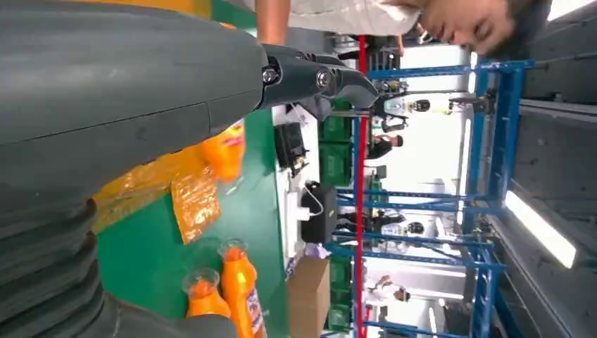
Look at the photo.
Prompt: At what distance from the camera does the surface at (205,299) appear? Reply in plain English.
Response: The depth is 1.6 feet.

Prompt: Range to the surface at (232,263)? Reply in plain English.
Response: 1.9 feet.

Prompt: Which of these two is further from the camera: the surface at (347,161), the surface at (235,148)? Reply in plain English.
Response: I'd go with the surface at (347,161).

Prompt: Quick one: depth of the surface at (343,124)? Reply in plain English.
Response: Somewhere near 7.2 feet.

Prompt: Depth reading at the surface at (324,146)? Reply in plain English.
Response: 7.2 feet.

Prompt: depth from camera for the surface at (326,158)
Reply in plain English.
Response: 7.2 feet, roughly.

